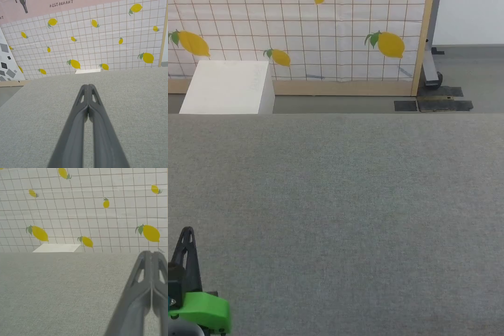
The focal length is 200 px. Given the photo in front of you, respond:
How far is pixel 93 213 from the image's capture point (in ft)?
3.34

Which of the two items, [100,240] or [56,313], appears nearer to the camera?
[56,313]

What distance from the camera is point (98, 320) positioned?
0.30 m

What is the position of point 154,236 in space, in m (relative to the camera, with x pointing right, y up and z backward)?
(0.343, 0.073, -0.950)

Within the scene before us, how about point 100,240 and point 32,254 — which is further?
point 100,240

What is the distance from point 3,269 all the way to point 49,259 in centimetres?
9.5

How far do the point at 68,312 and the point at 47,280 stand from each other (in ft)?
0.38

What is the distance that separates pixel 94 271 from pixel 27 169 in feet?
2.60

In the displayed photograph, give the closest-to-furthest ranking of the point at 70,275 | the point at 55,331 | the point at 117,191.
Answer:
the point at 55,331 → the point at 70,275 → the point at 117,191

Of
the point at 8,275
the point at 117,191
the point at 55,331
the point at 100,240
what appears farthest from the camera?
the point at 100,240

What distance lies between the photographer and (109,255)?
1.614ft

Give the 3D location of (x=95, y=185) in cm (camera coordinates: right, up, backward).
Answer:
(5.4, 30.8, -94.3)

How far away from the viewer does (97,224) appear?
1040mm

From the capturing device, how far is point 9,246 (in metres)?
1.33

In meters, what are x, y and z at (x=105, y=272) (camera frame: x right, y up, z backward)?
(0.042, -0.042, -0.415)

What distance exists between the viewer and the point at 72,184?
3.232 feet

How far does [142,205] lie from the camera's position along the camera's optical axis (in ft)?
2.95

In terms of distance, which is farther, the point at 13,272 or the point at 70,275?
the point at 13,272

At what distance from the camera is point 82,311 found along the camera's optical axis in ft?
1.07

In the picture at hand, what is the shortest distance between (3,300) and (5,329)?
74mm

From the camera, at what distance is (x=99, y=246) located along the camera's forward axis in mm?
1097

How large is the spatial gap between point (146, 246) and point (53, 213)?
504mm

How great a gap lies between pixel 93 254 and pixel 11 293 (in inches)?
7.49
